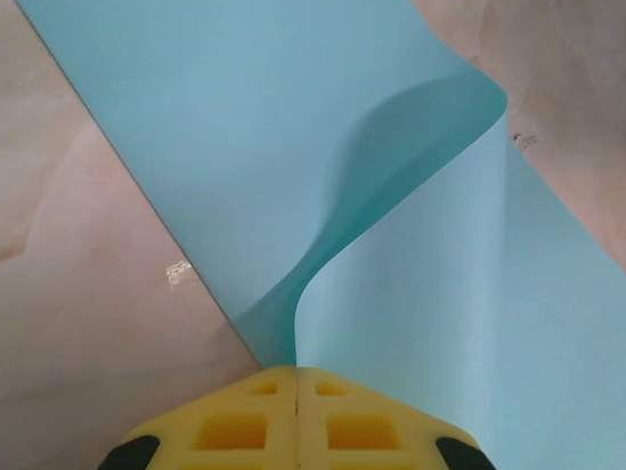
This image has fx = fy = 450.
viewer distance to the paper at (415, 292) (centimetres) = 11.1
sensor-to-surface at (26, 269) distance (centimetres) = 7.9
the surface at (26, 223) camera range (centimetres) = 8.0
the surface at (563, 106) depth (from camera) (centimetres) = 15.6
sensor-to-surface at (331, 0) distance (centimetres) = 11.9
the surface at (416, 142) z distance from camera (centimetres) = 12.2
